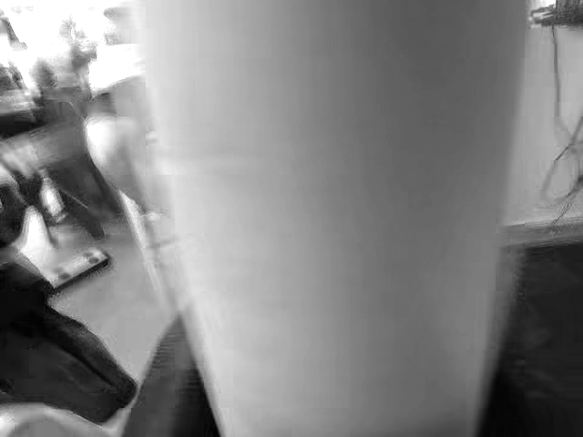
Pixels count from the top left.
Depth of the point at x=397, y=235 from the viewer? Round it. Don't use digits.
five centimetres
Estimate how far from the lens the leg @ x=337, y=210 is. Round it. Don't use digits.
five centimetres
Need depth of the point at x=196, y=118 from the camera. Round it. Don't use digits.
five centimetres
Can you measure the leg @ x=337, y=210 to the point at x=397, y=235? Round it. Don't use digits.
one centimetre
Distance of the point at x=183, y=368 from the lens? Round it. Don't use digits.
six centimetres
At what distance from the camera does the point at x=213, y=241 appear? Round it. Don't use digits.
six centimetres
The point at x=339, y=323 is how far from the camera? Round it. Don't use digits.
six centimetres
